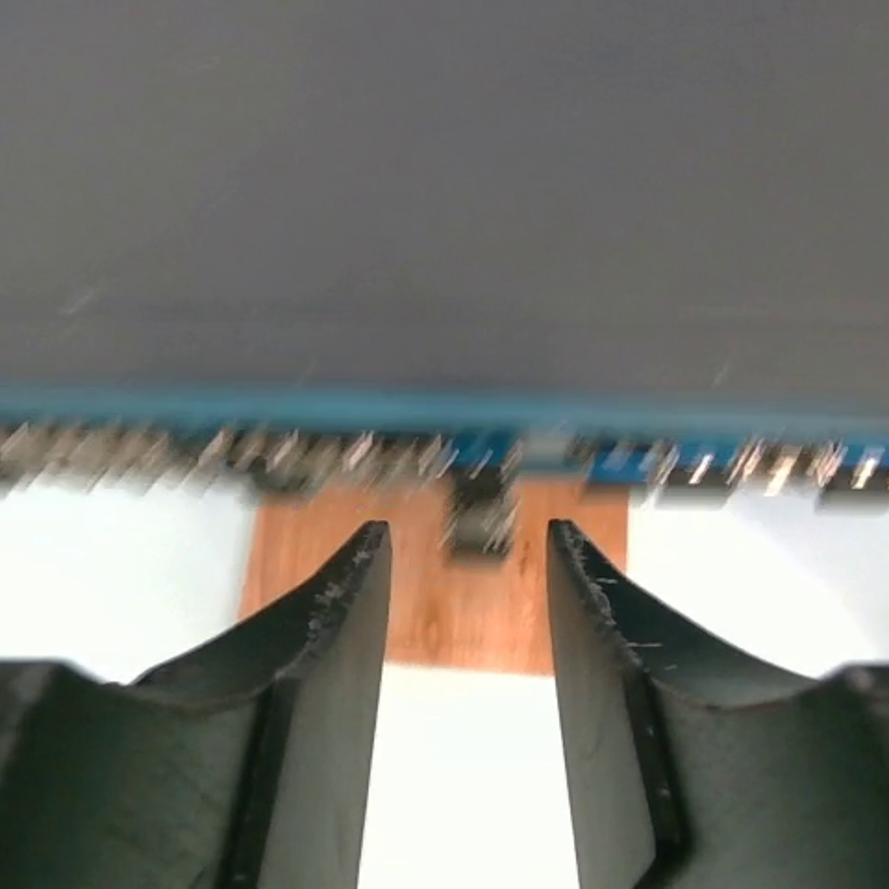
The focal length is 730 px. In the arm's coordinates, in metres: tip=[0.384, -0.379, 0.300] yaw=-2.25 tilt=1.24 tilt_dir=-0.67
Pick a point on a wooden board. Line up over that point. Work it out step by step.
Wooden board: pixel (460, 615)
Where the gripper would land: (467, 536)
Error right in the picture: about -0.022 m
Error up in the picture: about 0.019 m (as if seen from straight overhead; perspective puts the point's pixel below the landing spot)
Picture right, in the arm's axes = (cos(yaw), sin(yaw)) = (cos(-2.25), sin(-2.25)) = (-0.628, -0.778)
Picture up, in the arm's axes = (-sin(yaw), cos(yaw)) = (0.778, -0.628)
Move = error right * picture right + error up * picture up = -0.022 * (-0.628, -0.778) + 0.019 * (0.778, -0.628) = (0.029, 0.005) m
Target = tip + move = (0.384, -0.379) + (0.029, 0.005) = (0.413, -0.374) m
Length of the move = sqrt(0.029^2 + 0.005^2) = 0.029 m
Already lined up (within 0.02 m)? 0.029 >= 0.02, so no
